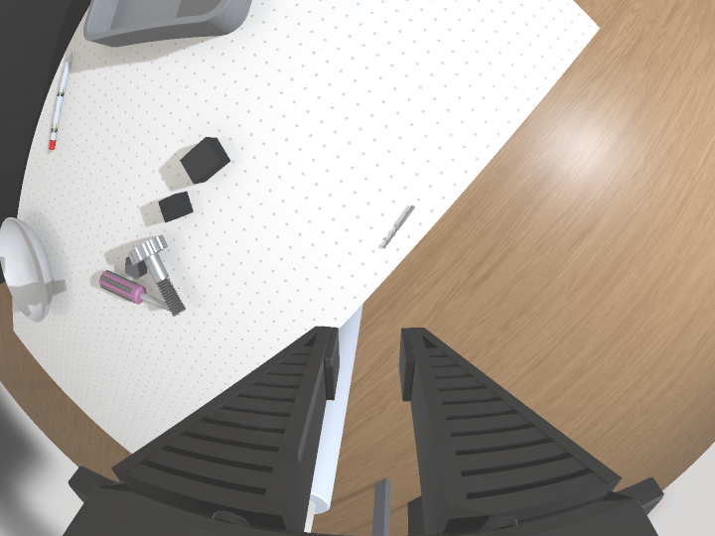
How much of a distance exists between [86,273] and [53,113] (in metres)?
0.255

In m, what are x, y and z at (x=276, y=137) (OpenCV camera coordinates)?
(-0.079, -0.127, 0.290)

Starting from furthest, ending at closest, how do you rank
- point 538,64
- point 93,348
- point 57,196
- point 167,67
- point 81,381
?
1. point 81,381
2. point 93,348
3. point 57,196
4. point 167,67
5. point 538,64

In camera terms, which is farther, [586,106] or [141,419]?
[586,106]

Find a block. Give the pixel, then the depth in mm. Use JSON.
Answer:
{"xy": [205, 160], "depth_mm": 279}

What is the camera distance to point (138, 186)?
316mm

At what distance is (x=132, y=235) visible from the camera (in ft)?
1.107

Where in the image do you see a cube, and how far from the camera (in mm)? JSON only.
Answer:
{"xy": [175, 206], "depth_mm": 295}

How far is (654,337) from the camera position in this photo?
1201 mm

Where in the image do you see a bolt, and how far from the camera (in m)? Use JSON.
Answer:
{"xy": [158, 271], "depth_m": 0.315}

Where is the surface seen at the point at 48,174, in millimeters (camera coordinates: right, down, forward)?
(-476, -144, 319)

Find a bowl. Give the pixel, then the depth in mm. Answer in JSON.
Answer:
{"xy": [26, 269], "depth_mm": 375}

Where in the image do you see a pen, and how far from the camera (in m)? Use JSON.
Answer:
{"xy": [60, 102], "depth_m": 0.276}

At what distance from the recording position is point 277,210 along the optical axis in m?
0.314

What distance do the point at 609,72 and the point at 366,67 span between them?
1.314m

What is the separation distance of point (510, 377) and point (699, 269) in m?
1.292

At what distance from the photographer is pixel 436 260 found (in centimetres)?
117.7

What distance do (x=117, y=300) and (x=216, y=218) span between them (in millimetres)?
222

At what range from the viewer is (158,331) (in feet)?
1.248

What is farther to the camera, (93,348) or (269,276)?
(93,348)

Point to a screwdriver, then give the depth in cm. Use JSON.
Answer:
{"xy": [128, 290], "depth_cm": 33.5}

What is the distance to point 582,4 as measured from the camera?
2.509 feet

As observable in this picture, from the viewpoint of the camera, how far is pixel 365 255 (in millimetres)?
322
